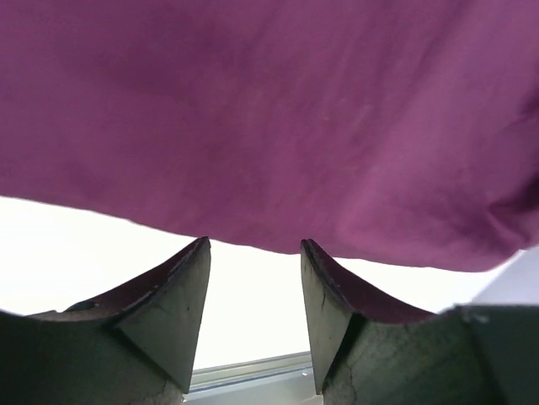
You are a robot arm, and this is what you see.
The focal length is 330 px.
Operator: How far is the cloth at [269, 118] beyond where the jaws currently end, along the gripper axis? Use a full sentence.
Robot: Depth-wise, along the approach, the cloth at [269, 118] lies in front of the fingers by 128 mm.
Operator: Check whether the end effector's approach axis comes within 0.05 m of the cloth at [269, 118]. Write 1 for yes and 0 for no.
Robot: 1
